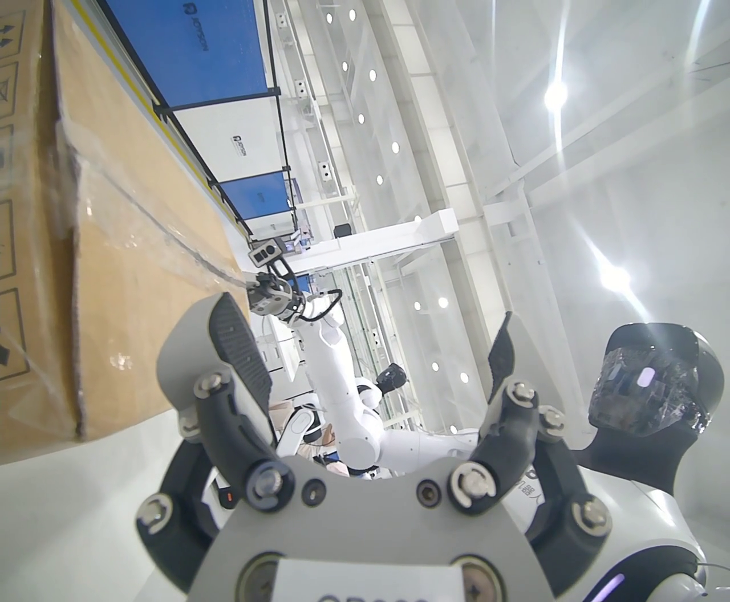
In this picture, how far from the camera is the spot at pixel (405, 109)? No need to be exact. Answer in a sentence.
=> The spot at pixel (405, 109) is at a depth of 19 feet.
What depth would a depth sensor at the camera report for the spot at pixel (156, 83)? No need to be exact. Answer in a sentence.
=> In camera coordinates, the spot at pixel (156, 83) has a depth of 7 feet.
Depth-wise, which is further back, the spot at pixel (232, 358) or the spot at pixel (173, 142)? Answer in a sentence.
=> For the spot at pixel (232, 358) versus the spot at pixel (173, 142), the deeper object is the spot at pixel (173, 142).
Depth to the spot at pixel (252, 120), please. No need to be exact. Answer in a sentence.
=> The photo places the spot at pixel (252, 120) at a depth of 9 feet.
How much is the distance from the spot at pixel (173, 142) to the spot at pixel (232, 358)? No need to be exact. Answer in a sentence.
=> The distance of the spot at pixel (173, 142) from the spot at pixel (232, 358) is about 12 feet.
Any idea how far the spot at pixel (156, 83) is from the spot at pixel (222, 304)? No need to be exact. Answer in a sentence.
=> A straight line from the spot at pixel (156, 83) to the spot at pixel (222, 304) would be 11 feet long.
